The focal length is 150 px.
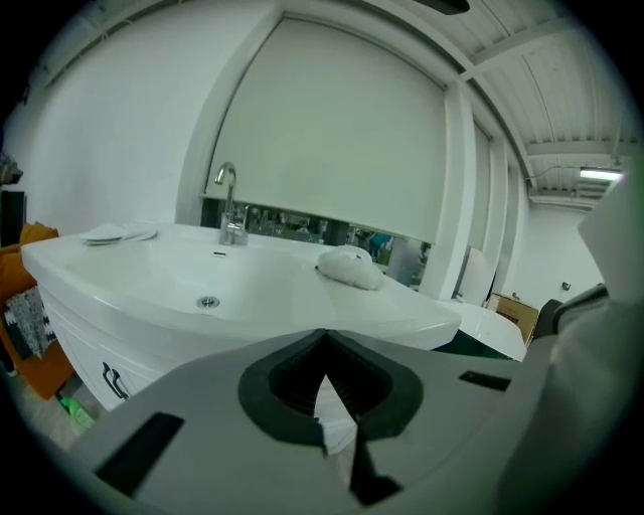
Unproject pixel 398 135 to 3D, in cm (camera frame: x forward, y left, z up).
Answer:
(77.1, -48.8, 78.3)

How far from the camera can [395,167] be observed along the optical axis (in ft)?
2.687

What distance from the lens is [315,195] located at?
745 millimetres

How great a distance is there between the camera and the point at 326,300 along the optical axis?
275 mm

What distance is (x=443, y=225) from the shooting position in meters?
0.990

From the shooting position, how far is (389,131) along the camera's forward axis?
0.751 m

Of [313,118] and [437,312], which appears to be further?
[313,118]

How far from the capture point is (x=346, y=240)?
92.2 cm

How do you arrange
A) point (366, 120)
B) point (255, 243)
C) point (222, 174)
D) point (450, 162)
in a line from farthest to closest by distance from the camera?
1. point (450, 162)
2. point (366, 120)
3. point (255, 243)
4. point (222, 174)

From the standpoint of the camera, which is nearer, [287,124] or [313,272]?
[313,272]

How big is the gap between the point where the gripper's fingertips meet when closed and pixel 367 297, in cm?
22.1

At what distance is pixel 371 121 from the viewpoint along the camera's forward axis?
71.0 centimetres

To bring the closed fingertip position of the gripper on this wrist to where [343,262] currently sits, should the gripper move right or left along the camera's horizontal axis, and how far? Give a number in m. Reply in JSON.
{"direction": "right", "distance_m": 0.041}

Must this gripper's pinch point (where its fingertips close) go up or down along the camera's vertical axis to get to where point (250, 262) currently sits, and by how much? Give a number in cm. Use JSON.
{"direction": "up", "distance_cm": 3.4}

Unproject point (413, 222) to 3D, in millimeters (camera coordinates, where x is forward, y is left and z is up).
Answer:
(945, -614, 226)

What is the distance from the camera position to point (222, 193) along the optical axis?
0.626m

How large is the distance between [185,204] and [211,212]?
0.774ft

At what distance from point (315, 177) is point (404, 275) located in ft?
4.202

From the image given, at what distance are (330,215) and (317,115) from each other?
0.565 meters

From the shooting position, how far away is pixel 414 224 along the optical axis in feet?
3.122

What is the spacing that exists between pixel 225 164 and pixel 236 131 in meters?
0.472

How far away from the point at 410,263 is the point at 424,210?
64.6cm

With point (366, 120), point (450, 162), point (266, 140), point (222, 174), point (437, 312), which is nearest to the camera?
point (437, 312)

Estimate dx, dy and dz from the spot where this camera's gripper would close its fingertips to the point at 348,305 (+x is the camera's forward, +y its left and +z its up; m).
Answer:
(0.153, -0.036, -0.036)

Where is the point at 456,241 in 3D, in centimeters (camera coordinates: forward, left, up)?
(91.0, -98.1, 10.1)

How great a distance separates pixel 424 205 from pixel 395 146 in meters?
0.453

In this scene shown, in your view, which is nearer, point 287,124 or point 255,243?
point 255,243
